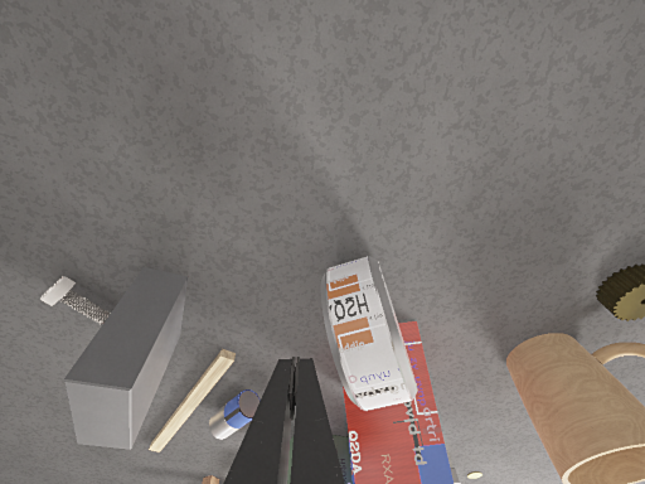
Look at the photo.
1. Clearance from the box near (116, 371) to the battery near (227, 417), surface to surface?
8.3 centimetres
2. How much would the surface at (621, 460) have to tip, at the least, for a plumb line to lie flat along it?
2°
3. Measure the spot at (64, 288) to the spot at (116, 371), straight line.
9.2 centimetres
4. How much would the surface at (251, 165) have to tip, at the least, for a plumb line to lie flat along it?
90°
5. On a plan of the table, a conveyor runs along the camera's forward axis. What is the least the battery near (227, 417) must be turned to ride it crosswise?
48°
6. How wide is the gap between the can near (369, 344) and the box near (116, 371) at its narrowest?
9.4 centimetres
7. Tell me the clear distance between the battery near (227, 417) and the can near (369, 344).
13.2 centimetres
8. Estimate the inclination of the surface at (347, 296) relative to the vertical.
14°
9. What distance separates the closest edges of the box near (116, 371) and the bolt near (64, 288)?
0.8 centimetres
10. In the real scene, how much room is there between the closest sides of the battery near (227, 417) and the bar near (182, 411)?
1.8 centimetres
